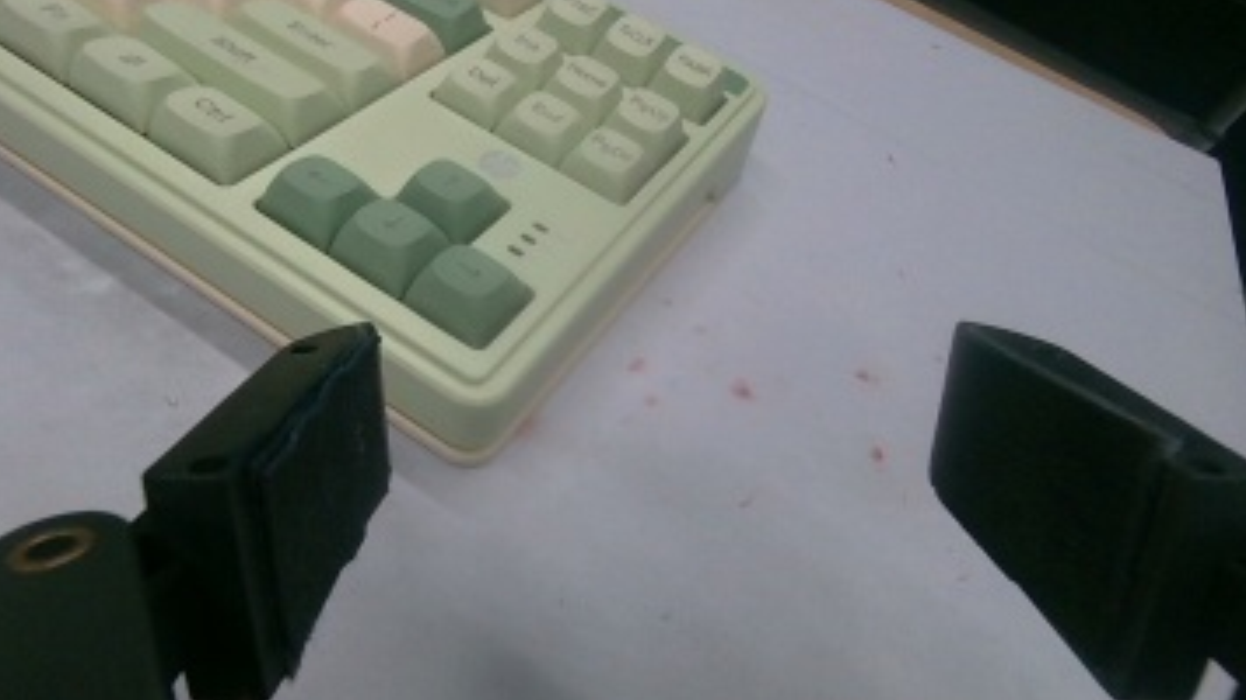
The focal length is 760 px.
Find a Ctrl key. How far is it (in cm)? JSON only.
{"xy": [208, 127], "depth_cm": 15.6}
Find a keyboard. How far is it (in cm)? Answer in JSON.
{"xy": [372, 124], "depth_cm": 17.9}
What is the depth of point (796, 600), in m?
0.156
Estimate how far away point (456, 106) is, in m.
0.189
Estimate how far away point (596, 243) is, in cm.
17.2
